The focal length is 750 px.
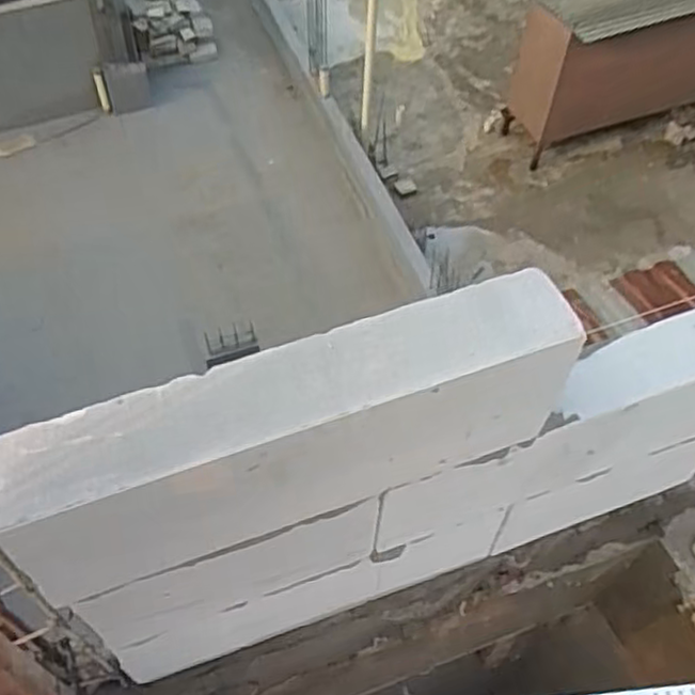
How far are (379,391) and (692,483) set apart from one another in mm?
849

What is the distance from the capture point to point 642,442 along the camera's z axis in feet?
3.530

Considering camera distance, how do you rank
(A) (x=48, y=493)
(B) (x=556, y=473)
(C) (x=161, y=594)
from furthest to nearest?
(B) (x=556, y=473), (C) (x=161, y=594), (A) (x=48, y=493)

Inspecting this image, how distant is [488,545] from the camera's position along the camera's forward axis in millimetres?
1181

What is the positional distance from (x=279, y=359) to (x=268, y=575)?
0.328 metres

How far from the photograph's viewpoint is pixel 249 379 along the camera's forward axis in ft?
2.370

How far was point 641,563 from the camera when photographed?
4.608ft

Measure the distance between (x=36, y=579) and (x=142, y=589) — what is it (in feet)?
0.460

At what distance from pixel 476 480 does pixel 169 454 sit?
434 mm

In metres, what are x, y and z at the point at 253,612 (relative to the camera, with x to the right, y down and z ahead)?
(-0.133, 0.373, 1.010)

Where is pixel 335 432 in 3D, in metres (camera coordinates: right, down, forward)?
(-0.014, 0.085, 0.718)

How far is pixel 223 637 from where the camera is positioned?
104.2 cm

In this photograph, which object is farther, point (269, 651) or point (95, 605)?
point (269, 651)

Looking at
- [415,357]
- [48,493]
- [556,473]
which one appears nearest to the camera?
[48,493]

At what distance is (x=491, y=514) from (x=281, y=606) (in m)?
0.328

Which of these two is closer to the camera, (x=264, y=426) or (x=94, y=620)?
(x=264, y=426)

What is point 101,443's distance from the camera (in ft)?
2.207

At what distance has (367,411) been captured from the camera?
71.2cm

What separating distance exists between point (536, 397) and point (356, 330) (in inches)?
8.49

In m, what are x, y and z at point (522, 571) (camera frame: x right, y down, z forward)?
(0.285, 0.376, 1.240)

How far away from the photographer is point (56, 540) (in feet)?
2.158

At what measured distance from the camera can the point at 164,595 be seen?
83.8 centimetres

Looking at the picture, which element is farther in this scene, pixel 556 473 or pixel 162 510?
pixel 556 473
